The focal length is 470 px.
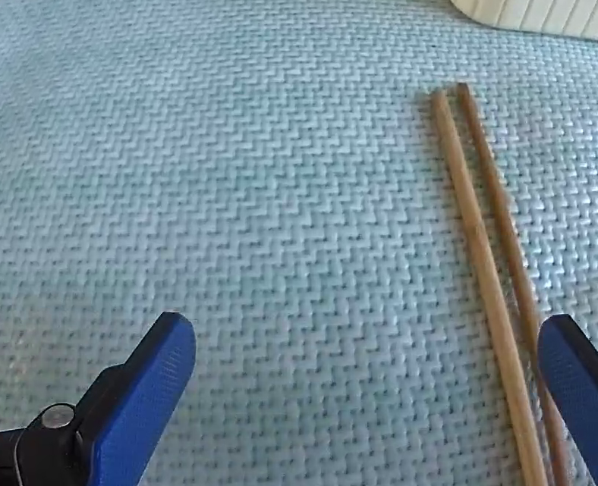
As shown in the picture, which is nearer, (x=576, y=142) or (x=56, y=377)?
(x=56, y=377)

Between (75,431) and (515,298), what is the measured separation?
145mm

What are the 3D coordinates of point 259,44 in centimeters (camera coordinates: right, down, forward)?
(-2.2, -9.9, 22.1)

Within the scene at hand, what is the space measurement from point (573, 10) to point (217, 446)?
10.95 inches

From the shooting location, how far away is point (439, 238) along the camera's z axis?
16.9 centimetres

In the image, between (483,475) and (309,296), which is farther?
(309,296)

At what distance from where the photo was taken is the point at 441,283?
161 mm

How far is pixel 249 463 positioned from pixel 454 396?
0.225ft

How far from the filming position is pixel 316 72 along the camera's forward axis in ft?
0.69

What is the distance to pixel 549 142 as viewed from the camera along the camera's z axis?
0.19 m

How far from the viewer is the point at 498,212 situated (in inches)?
6.73

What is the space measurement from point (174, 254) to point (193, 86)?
0.283 ft

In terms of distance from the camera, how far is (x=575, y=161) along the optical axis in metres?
0.18

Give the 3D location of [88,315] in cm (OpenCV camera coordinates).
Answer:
(-7.6, 2.7, 15.6)

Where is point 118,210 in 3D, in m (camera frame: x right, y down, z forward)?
(-0.072, -0.011, 0.176)

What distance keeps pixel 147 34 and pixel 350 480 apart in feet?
0.76

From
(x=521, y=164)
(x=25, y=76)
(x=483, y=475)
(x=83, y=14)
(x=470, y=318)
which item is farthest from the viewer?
(x=83, y=14)

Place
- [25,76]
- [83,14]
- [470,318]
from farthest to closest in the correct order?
[83,14], [25,76], [470,318]

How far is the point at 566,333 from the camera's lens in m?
0.10

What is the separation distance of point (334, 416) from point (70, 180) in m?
0.14

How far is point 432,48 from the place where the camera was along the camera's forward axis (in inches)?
8.75

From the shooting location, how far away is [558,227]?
16.9 cm
